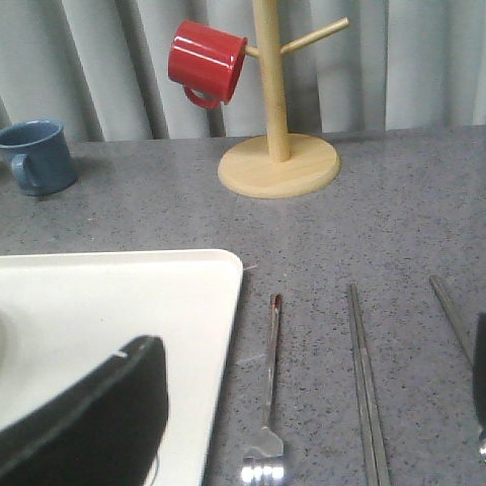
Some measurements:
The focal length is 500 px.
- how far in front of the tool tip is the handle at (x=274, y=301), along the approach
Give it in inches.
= 10.9
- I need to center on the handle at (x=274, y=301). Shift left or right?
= left
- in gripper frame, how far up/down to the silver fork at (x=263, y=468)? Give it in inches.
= down by 6.7
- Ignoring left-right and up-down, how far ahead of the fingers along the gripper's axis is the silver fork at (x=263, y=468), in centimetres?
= 13.7
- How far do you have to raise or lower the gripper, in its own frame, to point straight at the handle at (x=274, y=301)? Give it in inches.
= down by 5.2
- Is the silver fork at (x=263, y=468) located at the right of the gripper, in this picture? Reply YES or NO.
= NO
